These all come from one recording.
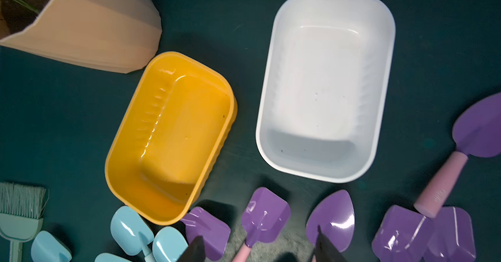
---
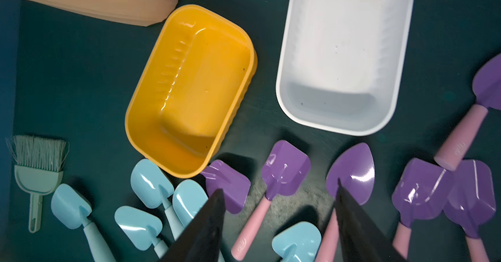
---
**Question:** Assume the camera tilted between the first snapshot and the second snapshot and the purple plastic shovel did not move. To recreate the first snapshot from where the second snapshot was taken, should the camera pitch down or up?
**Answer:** Up.

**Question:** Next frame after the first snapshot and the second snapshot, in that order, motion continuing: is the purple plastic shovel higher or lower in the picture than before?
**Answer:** Higher.

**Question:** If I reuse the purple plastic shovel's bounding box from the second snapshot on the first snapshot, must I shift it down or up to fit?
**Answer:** Down.

